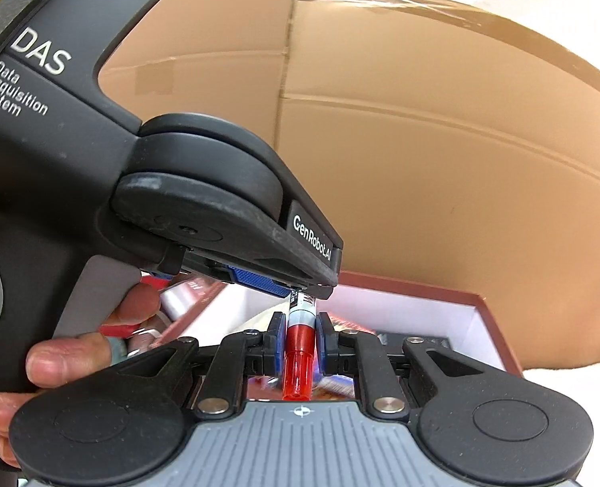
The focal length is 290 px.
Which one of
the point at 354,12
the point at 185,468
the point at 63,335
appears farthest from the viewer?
the point at 354,12

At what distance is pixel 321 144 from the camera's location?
320 millimetres

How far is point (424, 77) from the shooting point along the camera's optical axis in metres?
0.28

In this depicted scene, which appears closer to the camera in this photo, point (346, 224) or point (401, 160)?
point (401, 160)

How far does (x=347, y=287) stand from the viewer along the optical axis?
13.22 inches

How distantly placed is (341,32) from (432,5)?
122mm

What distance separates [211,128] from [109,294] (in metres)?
0.06

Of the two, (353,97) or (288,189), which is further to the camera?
(353,97)

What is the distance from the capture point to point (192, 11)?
28.0 cm

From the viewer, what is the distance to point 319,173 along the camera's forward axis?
33.1cm

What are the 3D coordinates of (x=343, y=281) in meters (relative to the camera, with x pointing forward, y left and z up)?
(0.335, -0.049, -0.043)

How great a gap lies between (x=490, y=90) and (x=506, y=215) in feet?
0.50

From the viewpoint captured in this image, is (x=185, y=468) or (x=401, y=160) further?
(x=401, y=160)

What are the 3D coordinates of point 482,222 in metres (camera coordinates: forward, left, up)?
(0.312, -0.219, 0.026)

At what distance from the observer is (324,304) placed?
1.135 ft

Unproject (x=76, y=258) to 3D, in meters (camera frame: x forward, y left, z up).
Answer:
(0.065, 0.061, -0.004)

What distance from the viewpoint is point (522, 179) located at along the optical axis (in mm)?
285

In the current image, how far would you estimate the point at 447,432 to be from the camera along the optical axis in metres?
0.04

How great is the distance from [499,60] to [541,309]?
13.74 inches

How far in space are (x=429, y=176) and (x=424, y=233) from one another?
0.07m

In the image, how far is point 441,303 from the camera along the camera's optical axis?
0.32 metres

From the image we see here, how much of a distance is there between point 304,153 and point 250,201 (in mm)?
276

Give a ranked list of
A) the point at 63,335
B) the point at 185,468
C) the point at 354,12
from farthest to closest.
the point at 354,12
the point at 63,335
the point at 185,468
